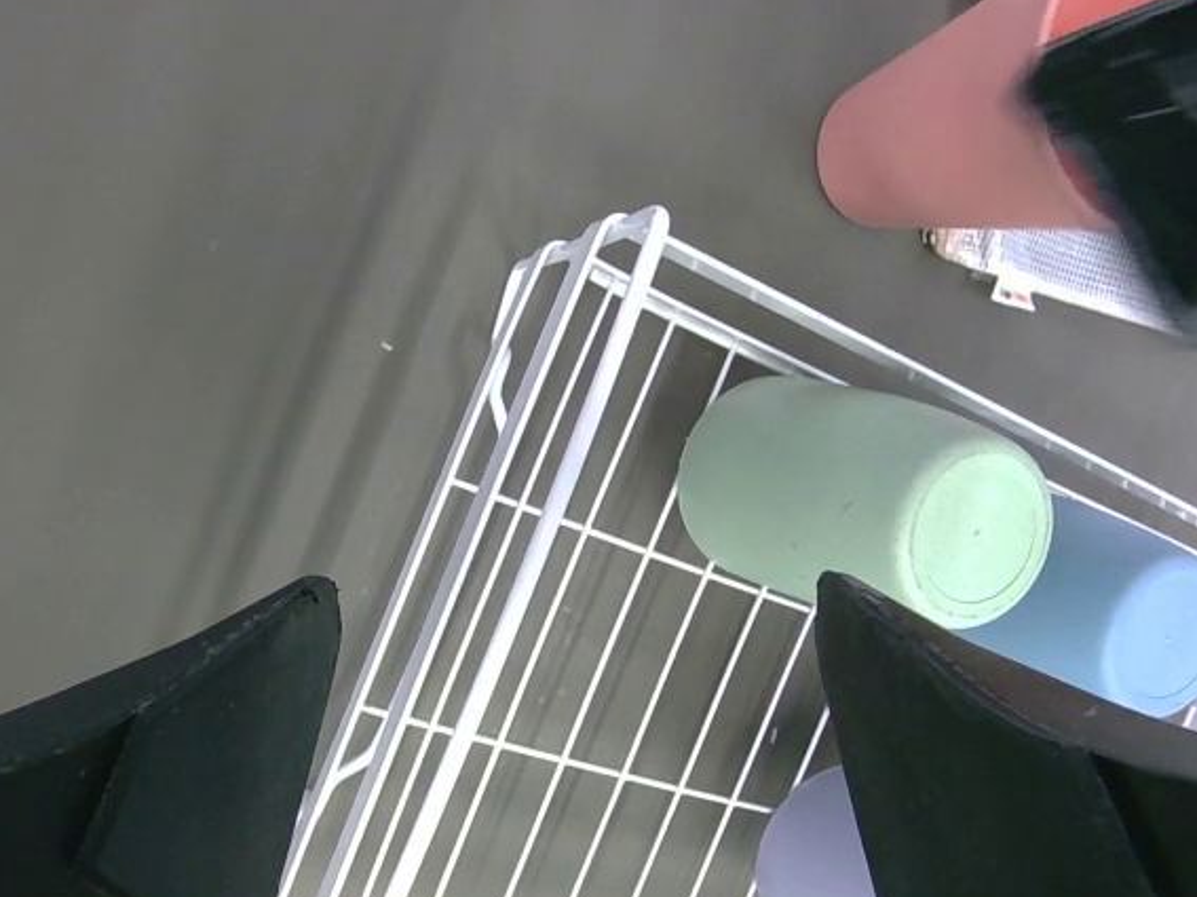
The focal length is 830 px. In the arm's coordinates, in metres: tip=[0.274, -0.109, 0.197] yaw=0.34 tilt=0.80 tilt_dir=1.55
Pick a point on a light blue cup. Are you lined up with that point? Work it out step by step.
Light blue cup: at (1122, 619)
Where the gripper would land if it went straight down: (419, 482)
Gap right in the picture ≈ 0.178 m
Gap up in the picture ≈ -0.031 m
Picture right, in the arm's axes = (cos(yaw), sin(yaw)) = (cos(0.34), sin(0.34)) = (0.943, 0.333)
Picture up, in the arm's axes = (-sin(yaw), cos(yaw)) = (-0.333, 0.943)
Move = gap right × picture right + gap up × picture up = 0.178 × (0.943, 0.333) + (-0.031) × (-0.333, 0.943) = (0.178, 0.030) m
Target = tip + move = (0.274, -0.109) + (0.178, 0.030) = (0.452, -0.079) m
Distance to move = √(0.178² + 0.030²) = 0.181 m
Lined up (within 0.02 m)? 0.181 ≥ 0.02, so no
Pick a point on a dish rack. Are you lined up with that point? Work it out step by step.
Dish rack: at (579, 724)
Where the gripper would land if it went straight down: (419, 482)
Gap right in the picture ≈ 0.065 m
Gap up in the picture ≈ -0.108 m
Picture right, in the arm's axes = (cos(yaw), sin(yaw)) = (cos(0.34), sin(0.34)) = (0.943, 0.333)
Picture up, in the arm's axes = (-sin(yaw), cos(yaw)) = (-0.333, 0.943)
Move = gap right × picture right + gap up × picture up = 0.065 × (0.943, 0.333) + (-0.108) × (-0.333, 0.943) = (0.097, -0.080) m
Target = tip + move = (0.274, -0.109) + (0.097, -0.080) = (0.371, -0.189) m
Distance to move = √(0.097² + (-0.080)²) = 0.126 m
Lined up (within 0.02 m)? 0.126 ≥ 0.02, so no
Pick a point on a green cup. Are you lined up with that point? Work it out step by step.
Green cup: at (807, 478)
Where the gripper would land if it went straight down: (419, 482)
Gap right in the picture ≈ 0.093 m
Gap up in the picture ≈ 0.011 m
Picture right, in the arm's axes = (cos(yaw), sin(yaw)) = (cos(0.34), sin(0.34)) = (0.943, 0.333)
Picture up, in the arm's axes = (-sin(yaw), cos(yaw)) = (-0.333, 0.943)
Move = gap right × picture right + gap up × picture up = 0.093 × (0.943, 0.333) + 0.011 × (-0.333, 0.943) = (0.084, 0.041) m
Target = tip + move = (0.274, -0.109) + (0.084, 0.041) = (0.358, -0.068) m
Distance to move = √(0.084² + 0.041²) = 0.093 m
Lined up (within 0.02 m)? 0.093 ≥ 0.02, so no
